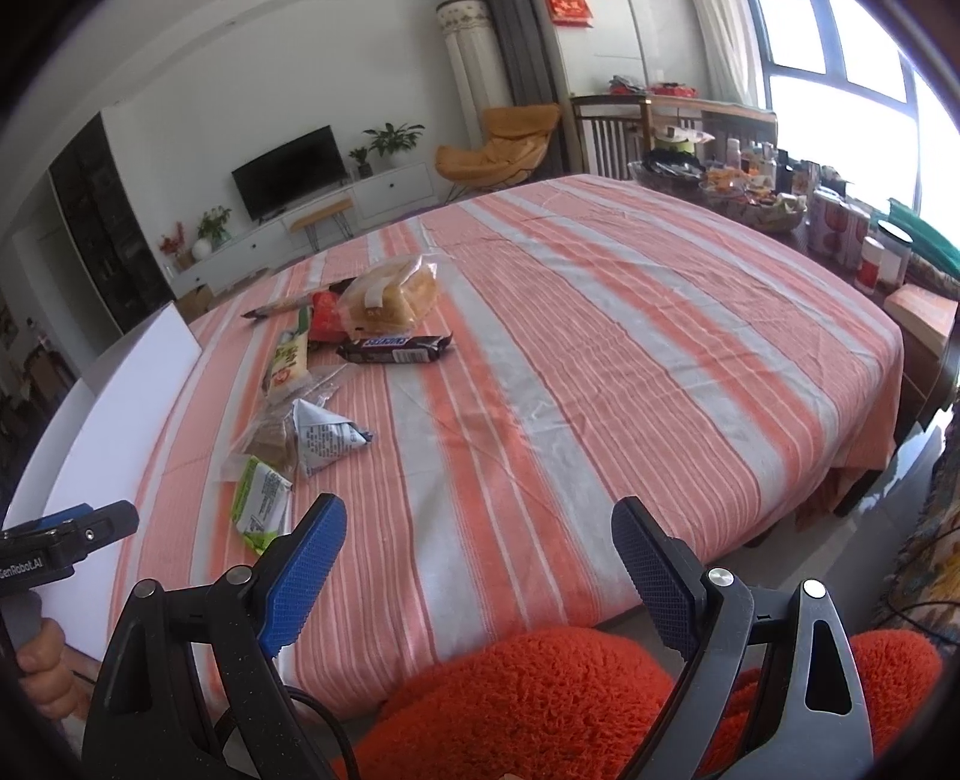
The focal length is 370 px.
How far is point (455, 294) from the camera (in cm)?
37.5
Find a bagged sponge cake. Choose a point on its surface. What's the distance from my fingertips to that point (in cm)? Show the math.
Where the fingertips would meet: at (477, 498), depth ≈ 12.9 cm
Bagged sponge cake: at (395, 293), depth ≈ 31.2 cm
Ahead = object depth - fingertip depth = 31.2 - 12.9 = 18.3 cm
Right of the fingertips ≈ -7.1 cm
Down from the fingertips ≈ -12.7 cm
Distance = sqrt(ahead^2 + right^2 + down^2) = sqrt(18.3^2 + (-7.1)^2 + (-12.7)^2) = 23.4 cm
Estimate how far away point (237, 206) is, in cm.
221.5
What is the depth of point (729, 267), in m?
0.312
